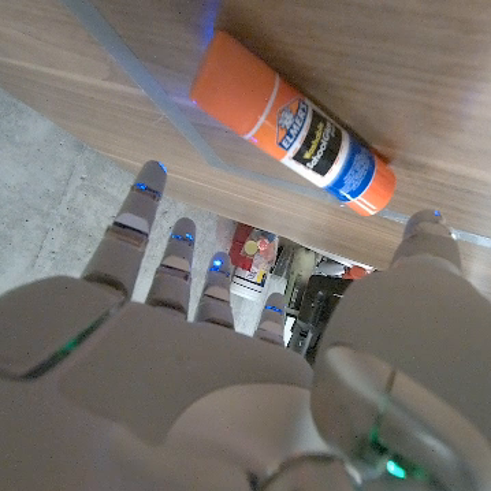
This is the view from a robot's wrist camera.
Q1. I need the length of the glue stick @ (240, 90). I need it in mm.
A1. 104 mm

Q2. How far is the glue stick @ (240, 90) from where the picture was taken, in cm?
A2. 11.7 cm

